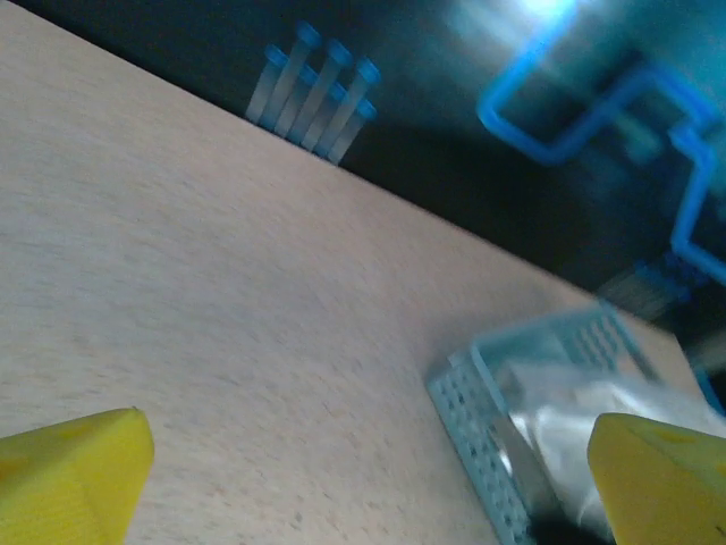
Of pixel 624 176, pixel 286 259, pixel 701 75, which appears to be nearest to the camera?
pixel 286 259

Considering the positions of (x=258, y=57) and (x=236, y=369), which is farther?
(x=258, y=57)

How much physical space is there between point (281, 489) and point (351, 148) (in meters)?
0.394

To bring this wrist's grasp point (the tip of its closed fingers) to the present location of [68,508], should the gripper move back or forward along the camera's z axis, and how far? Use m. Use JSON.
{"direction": "back", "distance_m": 0.024}

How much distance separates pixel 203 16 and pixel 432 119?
0.269 meters

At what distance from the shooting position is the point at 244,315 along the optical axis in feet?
1.230

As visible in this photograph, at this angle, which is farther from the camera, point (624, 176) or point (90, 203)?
point (624, 176)

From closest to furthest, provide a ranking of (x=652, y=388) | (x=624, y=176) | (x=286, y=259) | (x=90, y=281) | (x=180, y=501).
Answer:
(x=180, y=501), (x=90, y=281), (x=652, y=388), (x=286, y=259), (x=624, y=176)

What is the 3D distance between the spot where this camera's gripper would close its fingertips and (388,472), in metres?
0.298

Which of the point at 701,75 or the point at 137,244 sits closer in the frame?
the point at 137,244

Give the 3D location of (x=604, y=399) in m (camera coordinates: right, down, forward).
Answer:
(0.186, 0.098, 0.338)

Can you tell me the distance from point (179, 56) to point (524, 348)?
50.6 cm

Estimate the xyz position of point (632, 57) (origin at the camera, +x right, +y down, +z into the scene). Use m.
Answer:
(0.283, -0.225, 0.458)

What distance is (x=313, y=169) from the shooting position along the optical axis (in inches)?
21.19

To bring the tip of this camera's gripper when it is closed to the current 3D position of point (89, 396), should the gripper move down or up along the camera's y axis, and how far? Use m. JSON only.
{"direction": "down", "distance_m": 0.046}

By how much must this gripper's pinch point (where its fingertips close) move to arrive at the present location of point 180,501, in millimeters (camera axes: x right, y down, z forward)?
(-116, 110, 182)

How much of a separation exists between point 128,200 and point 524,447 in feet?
1.253

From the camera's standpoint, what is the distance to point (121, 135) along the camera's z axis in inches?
16.34

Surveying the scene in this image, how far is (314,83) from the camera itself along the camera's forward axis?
19.47 inches

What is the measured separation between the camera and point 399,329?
18.11 inches

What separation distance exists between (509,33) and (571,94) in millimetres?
104

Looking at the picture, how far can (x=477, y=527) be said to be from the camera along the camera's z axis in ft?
1.225

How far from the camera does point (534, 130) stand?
0.524m

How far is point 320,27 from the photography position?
45.2cm

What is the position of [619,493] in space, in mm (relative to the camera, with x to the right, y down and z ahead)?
(49, 42, 83)

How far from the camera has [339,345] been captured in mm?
408

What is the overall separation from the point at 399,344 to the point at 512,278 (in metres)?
0.265
